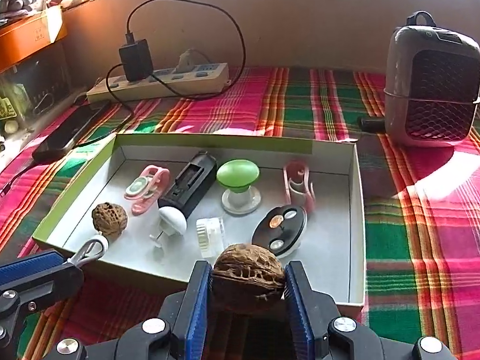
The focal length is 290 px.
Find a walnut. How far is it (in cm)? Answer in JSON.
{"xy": [248, 275], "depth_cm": 10.6}
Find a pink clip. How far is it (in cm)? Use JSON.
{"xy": [151, 184], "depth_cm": 24.3}
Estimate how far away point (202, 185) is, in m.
0.245
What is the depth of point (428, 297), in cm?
16.2
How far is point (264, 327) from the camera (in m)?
0.165
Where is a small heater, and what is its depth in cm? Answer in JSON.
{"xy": [432, 92], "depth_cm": 23.0}
